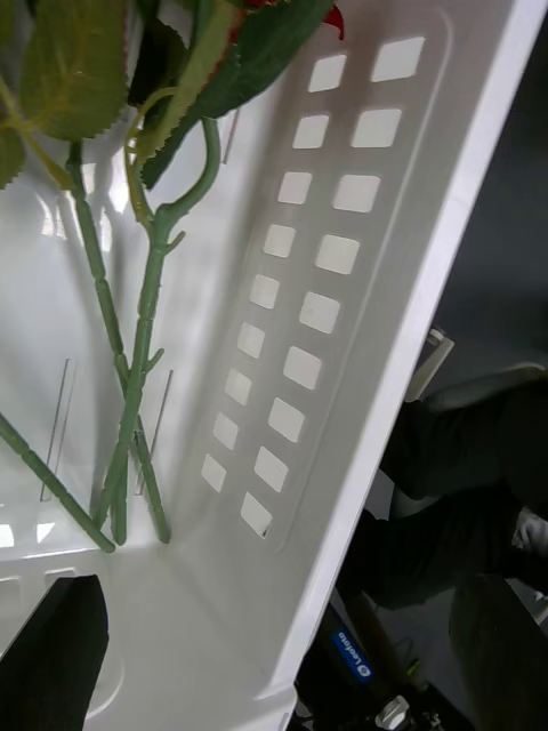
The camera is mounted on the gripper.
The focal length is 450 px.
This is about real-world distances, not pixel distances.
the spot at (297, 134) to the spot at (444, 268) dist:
98mm
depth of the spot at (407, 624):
2302mm
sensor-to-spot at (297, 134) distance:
205mm
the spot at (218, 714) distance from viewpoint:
185mm
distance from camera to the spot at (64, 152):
170mm
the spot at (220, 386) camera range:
238mm
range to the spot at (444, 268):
161mm
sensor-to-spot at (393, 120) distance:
167mm
